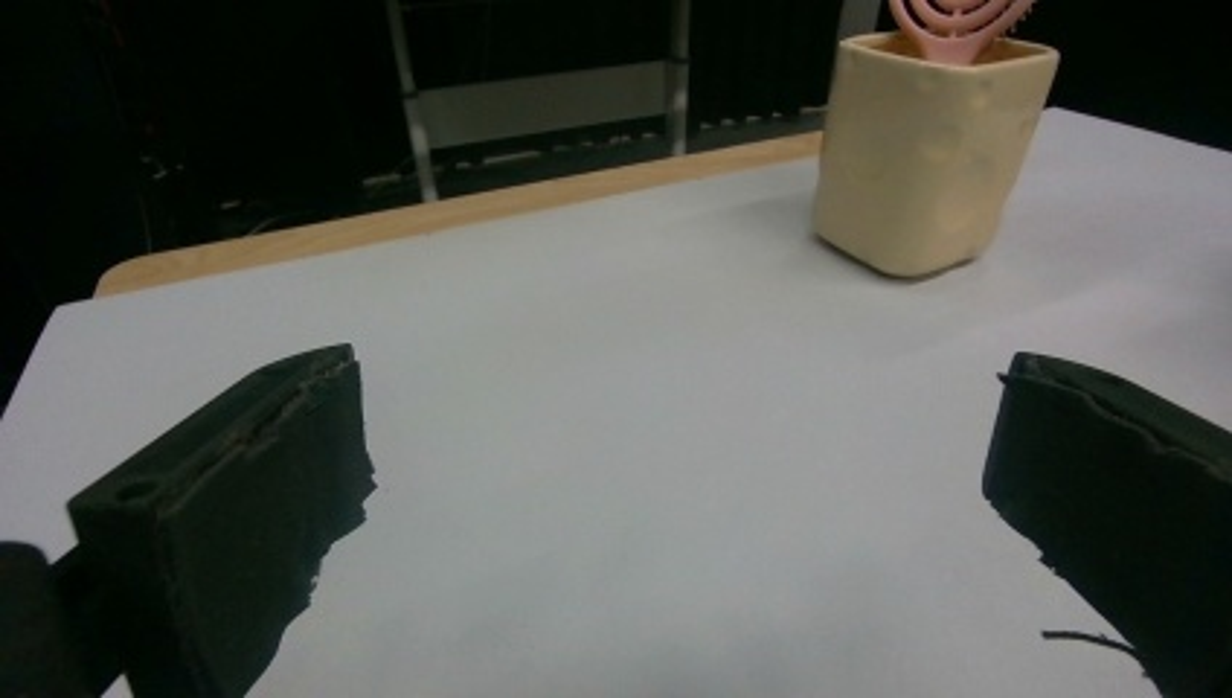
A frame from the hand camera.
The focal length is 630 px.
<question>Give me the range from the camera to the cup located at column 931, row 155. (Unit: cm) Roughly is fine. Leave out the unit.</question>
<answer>30</answer>
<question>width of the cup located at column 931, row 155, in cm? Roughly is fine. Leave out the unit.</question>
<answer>10</answer>
